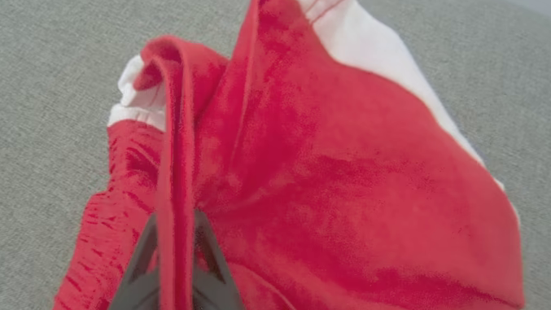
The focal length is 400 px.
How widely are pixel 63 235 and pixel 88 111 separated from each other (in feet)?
0.210

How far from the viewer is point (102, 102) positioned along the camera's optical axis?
19.2 centimetres

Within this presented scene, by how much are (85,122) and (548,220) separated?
0.217m

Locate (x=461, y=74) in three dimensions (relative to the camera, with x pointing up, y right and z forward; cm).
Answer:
(4.0, 9.4, 23.7)

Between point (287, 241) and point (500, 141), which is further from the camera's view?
point (500, 141)

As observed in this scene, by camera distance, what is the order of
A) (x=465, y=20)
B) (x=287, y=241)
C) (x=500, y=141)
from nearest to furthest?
(x=287, y=241), (x=500, y=141), (x=465, y=20)

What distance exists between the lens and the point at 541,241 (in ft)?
0.637

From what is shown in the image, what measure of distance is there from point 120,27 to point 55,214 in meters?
0.110

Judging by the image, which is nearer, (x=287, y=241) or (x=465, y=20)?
(x=287, y=241)

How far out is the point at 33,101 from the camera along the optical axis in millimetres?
186

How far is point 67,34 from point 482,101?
218 millimetres

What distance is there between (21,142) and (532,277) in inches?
9.33

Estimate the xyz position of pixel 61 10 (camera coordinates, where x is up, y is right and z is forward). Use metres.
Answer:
(0.082, -0.119, 0.216)

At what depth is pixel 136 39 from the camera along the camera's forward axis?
8.40 inches

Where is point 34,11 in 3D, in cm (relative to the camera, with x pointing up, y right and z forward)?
(8.2, -13.4, 21.2)

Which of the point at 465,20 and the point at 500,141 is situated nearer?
the point at 500,141

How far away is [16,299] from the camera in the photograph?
145 mm

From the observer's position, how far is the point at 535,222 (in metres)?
0.198

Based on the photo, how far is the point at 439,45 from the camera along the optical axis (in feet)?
0.808

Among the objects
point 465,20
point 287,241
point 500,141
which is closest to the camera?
point 287,241

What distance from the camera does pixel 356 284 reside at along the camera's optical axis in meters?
0.150

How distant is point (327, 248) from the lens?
151mm

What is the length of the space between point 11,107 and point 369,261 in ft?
0.589
